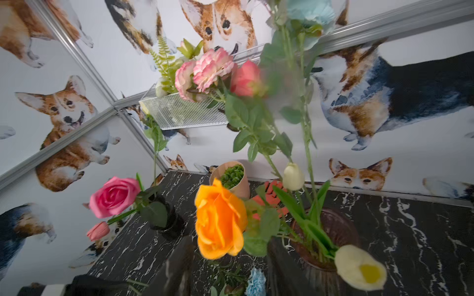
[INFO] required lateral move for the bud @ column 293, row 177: Right
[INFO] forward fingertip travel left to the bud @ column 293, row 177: 15.0 centimetres
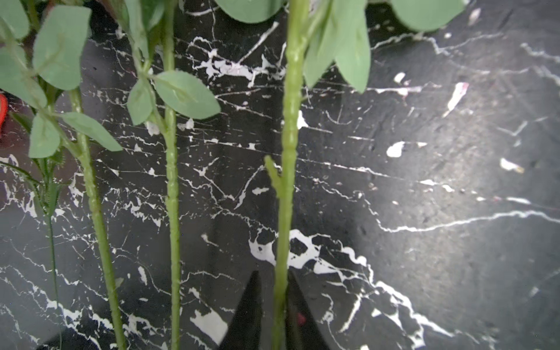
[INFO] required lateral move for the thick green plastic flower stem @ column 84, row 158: Left
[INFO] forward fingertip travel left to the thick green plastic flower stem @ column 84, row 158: 4.7 centimetres
